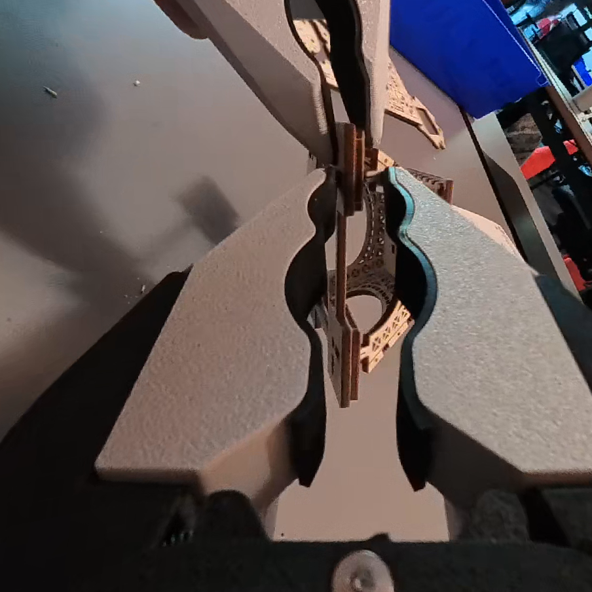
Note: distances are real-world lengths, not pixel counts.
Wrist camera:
The spot at <47, 293> and the spot at <114, 284> sit about 2cm from each other.
The range from the camera to the spot at <203, 562> is 6cm.
From the lens, the spot at <450, 126> is about 55cm away.
